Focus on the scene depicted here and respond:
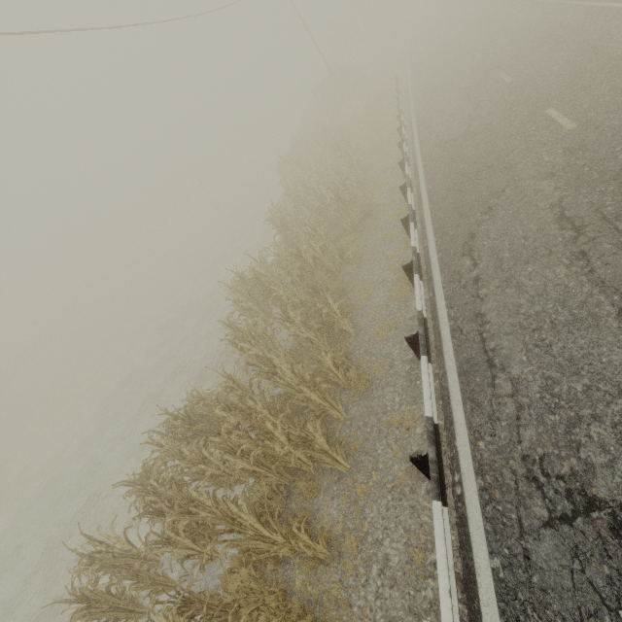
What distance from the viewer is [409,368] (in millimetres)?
5973

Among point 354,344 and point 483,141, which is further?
point 483,141

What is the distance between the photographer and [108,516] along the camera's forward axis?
9.23 meters

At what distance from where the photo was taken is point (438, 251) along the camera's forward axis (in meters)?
7.57

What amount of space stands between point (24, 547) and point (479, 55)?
1148 inches

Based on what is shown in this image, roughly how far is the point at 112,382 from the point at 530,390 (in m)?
20.3

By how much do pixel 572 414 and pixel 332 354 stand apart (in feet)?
14.1

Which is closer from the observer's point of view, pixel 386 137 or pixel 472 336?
pixel 472 336

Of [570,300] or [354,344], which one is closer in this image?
[570,300]

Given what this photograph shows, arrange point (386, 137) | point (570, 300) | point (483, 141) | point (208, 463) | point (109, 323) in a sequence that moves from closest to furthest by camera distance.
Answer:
1. point (570, 300)
2. point (208, 463)
3. point (483, 141)
4. point (386, 137)
5. point (109, 323)

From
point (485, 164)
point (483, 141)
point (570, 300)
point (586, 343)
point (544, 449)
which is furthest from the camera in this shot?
point (483, 141)

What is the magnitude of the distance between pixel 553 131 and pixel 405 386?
7.67 meters

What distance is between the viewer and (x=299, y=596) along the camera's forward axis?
4477 millimetres

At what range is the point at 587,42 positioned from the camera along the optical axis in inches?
399

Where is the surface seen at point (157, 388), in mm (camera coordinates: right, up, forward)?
(-6545, -3303, 13297)

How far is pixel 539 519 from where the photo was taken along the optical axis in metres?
3.41

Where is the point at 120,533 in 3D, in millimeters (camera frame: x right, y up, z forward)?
(-5148, -5986, 8383)

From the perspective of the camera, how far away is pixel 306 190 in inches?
549

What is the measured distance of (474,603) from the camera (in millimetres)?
3334
